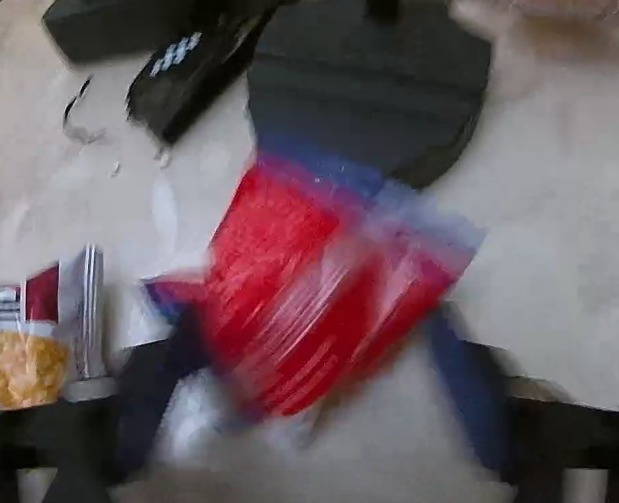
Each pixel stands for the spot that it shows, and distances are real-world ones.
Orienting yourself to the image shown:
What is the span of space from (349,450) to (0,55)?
14.44 inches

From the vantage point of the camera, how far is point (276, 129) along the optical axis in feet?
0.472

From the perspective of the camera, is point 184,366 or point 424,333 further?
point 424,333

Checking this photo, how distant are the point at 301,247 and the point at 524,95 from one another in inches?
5.10

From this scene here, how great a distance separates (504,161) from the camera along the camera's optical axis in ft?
0.483

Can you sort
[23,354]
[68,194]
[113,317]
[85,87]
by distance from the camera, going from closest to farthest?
[23,354], [113,317], [68,194], [85,87]

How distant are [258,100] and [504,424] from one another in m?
0.135

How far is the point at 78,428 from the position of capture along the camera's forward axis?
0.228ft

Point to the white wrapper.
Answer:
[16, 338]

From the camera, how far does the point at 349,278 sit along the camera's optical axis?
0.339 ft

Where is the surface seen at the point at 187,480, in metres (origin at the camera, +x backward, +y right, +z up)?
(-0.116, -0.039, -0.075)

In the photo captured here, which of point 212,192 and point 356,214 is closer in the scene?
point 356,214

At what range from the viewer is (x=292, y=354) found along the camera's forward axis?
0.099 metres

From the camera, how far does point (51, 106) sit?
20.0 centimetres

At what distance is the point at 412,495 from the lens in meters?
0.107

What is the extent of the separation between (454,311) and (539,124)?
0.091 metres

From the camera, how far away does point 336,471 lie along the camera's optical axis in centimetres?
11.3

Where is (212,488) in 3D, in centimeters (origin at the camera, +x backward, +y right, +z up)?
(-11.5, -3.0, -7.6)
